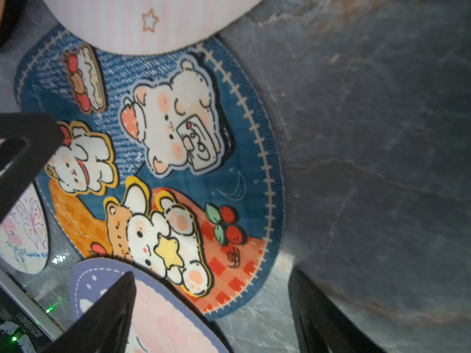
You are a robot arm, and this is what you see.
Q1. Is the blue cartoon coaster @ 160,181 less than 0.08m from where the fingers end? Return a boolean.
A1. true

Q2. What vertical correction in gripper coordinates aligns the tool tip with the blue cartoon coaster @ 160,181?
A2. up by 0.037m

